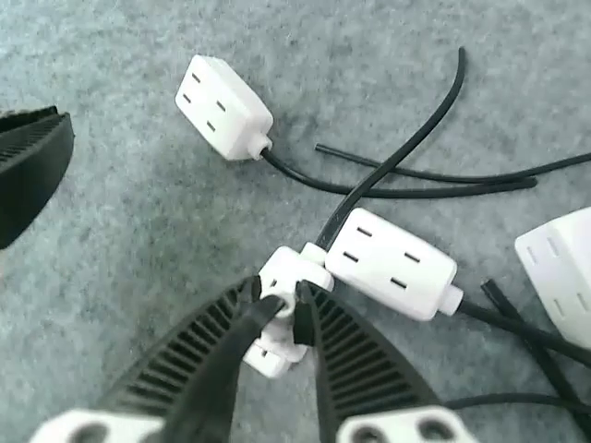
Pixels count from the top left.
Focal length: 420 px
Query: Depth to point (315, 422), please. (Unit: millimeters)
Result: 176 millimeters
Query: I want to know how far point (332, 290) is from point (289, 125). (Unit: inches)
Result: 3.5 inches
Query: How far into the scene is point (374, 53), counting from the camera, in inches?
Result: 8.8 inches
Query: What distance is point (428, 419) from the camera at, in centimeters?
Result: 7.5 centimeters
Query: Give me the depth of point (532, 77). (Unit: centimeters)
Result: 20.5 centimeters
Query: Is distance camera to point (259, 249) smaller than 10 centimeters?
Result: no
